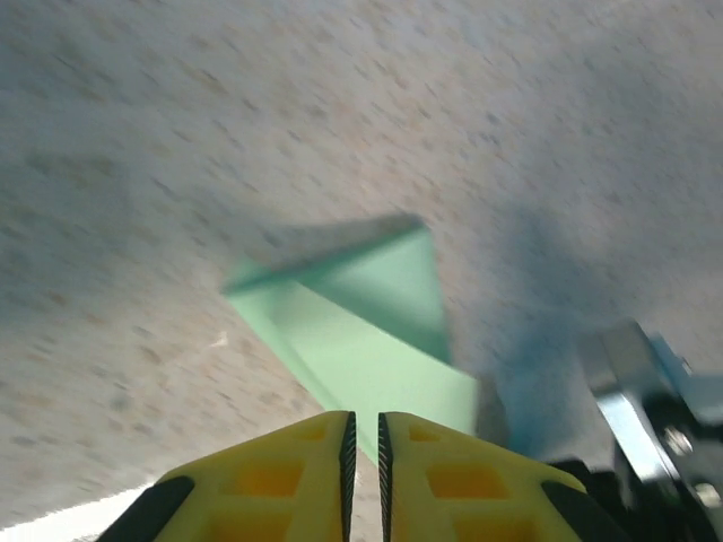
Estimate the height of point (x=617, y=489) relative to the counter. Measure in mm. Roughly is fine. It's 53 millimetres up.
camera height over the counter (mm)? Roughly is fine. It's 132 millimetres up.
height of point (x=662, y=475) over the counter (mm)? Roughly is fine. It's 77 millimetres up.
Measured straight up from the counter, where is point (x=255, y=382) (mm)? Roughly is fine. Its height is 0 millimetres.
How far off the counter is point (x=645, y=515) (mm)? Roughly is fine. It's 67 millimetres up.
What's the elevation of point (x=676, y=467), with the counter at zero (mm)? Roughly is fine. Its height is 80 millimetres.
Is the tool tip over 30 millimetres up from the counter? yes
